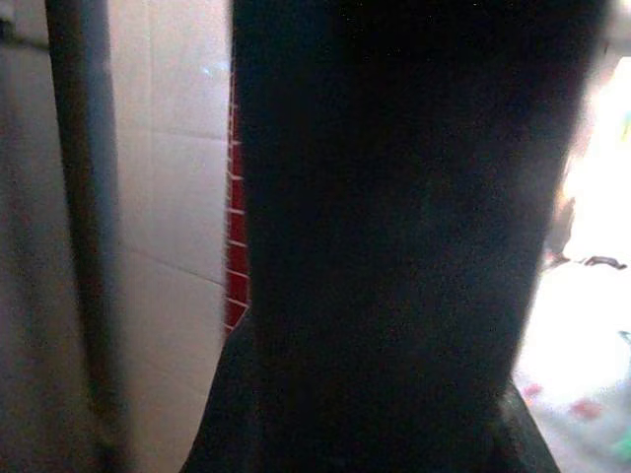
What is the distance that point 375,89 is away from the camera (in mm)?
54

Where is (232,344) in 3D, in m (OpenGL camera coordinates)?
(-0.015, -0.020, -0.069)

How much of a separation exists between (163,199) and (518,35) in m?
0.718

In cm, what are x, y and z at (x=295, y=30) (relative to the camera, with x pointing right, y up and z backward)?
(-0.3, 2.6, -5.3)

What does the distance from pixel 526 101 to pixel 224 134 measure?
57.6cm

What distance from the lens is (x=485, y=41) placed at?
0.052m

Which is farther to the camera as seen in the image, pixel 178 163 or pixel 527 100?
pixel 178 163

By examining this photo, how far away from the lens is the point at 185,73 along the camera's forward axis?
60.5 cm

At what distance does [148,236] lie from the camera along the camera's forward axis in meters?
0.754

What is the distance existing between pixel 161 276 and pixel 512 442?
771mm

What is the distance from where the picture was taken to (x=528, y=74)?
2.06 inches

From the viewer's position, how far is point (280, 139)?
2.21 inches

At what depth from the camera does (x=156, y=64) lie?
63.5cm

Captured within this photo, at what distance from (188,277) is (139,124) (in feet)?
0.909

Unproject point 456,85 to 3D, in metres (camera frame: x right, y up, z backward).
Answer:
(0.019, 0.020, -0.054)

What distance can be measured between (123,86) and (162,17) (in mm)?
150

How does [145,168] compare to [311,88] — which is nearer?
[311,88]

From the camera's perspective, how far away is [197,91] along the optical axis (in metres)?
0.601

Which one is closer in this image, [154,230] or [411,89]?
[411,89]

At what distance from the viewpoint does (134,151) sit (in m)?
0.717
